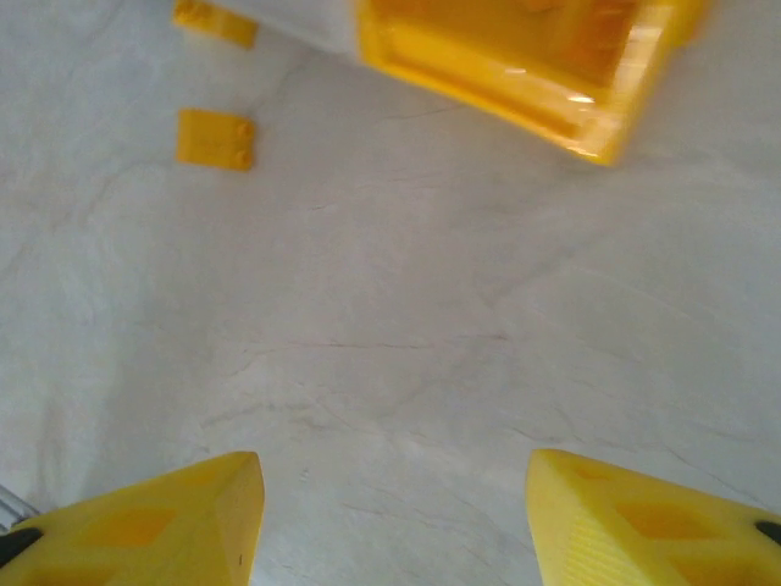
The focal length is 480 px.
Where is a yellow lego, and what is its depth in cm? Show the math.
Location: (215, 139)
Endpoints: (179, 134), (252, 145)
Size in pixels = sqrt((252 - 179)**2 + (145 - 134)**2) = 74 px
Real size ~ 4.4 cm
Distance = focal length * real size / size in pixels = 480 * 4.4 / 74 = 28.5 cm
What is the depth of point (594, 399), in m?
0.214
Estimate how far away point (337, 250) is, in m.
0.274
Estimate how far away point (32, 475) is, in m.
0.480
